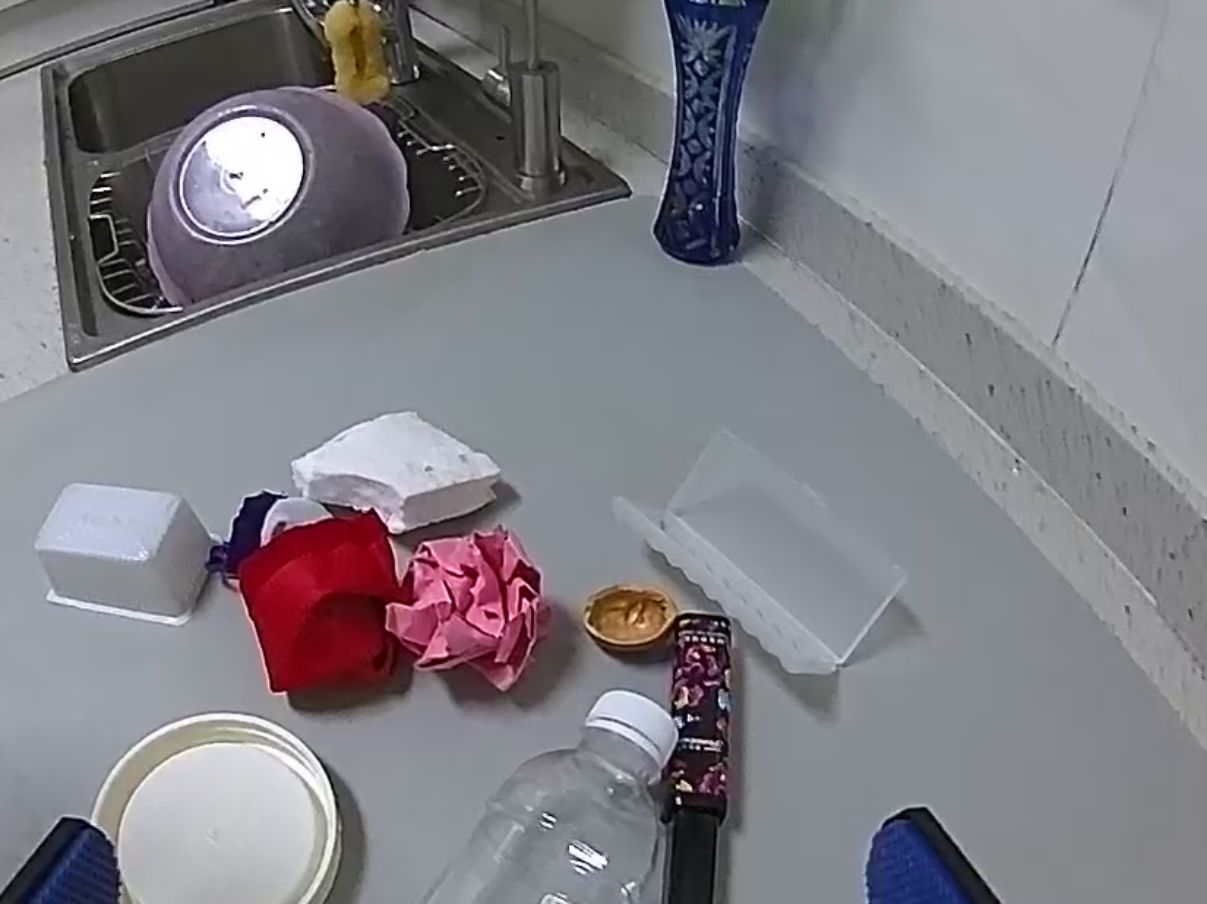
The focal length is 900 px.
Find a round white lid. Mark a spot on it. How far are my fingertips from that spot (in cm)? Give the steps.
Where the fingertips would meet: pixel (494, 820), depth ≈ 12.9 cm
Round white lid: pixel (621, 711), depth ≈ 30.1 cm
Forward = object depth - fingertip depth = 30.1 - 12.9 = 17.2 cm
Right of the fingertips ≈ 4.4 cm
Down from the fingertips ≈ 1.1 cm
Distance = sqrt(forward^2 + right^2 + down^2) = sqrt(17.2^2 + 4.4^2 + 1.1^2) = 17.8 cm
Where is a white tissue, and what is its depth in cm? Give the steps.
Pixel: (394, 467)
Edges: (327, 442), (484, 505)
Size in pixels = sqrt((484 - 327)^2 + (505 - 442)^2) = 169 px
True size ≈ 7.9 cm
Depth = focal length * true size / size in pixels = 900 * 7.9 / 169 = 42.1 cm
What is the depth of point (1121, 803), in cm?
29.9
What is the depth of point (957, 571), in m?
0.378
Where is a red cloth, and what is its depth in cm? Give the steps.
Pixel: (321, 593)
Edges: (306, 524), (341, 685)
Size in pixels = sqrt((341 - 306)^2 + (685 - 524)^2) = 165 px
True size ≈ 6.3 cm
Depth = focal length * true size / size in pixels = 900 * 6.3 / 165 = 34.4 cm
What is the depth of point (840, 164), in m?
0.467
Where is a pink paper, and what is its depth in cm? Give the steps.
Pixel: (474, 606)
Edges: (445, 668), (501, 528)
Size in pixels = sqrt((501 - 445)^2 + (668 - 528)^2) = 151 px
True size ≈ 5.7 cm
Depth = focal length * true size / size in pixels = 900 * 5.7 / 151 = 34.0 cm
